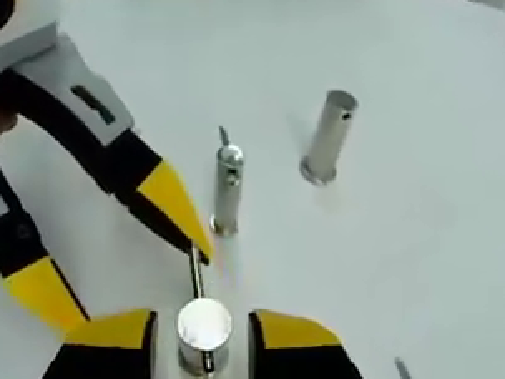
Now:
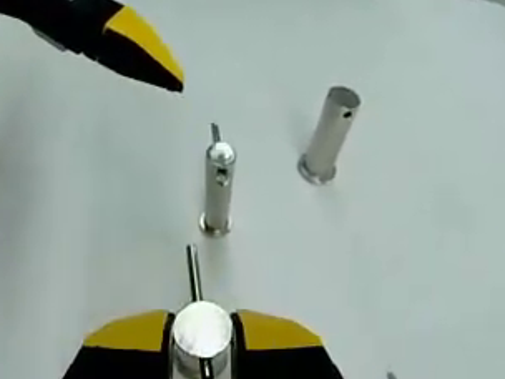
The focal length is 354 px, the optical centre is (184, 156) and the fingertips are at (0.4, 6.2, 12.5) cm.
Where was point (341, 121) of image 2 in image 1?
[340, 123]
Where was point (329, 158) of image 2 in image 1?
[330, 160]
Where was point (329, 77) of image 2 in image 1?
[325, 81]
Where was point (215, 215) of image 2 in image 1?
[224, 215]
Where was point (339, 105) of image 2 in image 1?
[338, 108]
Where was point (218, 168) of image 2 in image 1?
[228, 169]
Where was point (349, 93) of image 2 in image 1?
[347, 97]
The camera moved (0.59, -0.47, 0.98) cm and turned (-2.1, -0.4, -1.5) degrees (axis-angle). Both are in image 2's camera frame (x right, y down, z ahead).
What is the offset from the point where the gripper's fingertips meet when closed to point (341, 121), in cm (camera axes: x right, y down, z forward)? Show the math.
Match in image 1: (340, 123)
Lens distortion: too large to triangulate
Depth ≈ 18.1 cm
Right of the camera ≈ 8.6 cm
Down from the camera ≈ -1.9 cm
From the fingertips = (right, down, depth) - fingertips = (8.6, -1.9, 18.1) - (0.4, 6.2, 12.5) = (8.2, -8.1, 5.6) cm
Between the fingers? no
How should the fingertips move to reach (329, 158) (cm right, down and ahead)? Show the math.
Match in image 1: (330, 160)
Lens distortion: small
With the camera's turn undone = (330, 160) rotated by (2.1, 0.4, 1.5) degrees = (333, 151)
Parallax in y = 151 - 158 = -7 px, too small to triangulate
Depth ≈ 20.5 cm
Right of the camera ≈ 8.9 cm
Down from the camera ≈ 0.1 cm
From the fingertips = (right, down, depth) - fingertips = (8.9, 0.1, 20.5) - (0.4, 6.2, 12.5) = (8.5, -6.1, 8.0) cm
Between the fingers? no
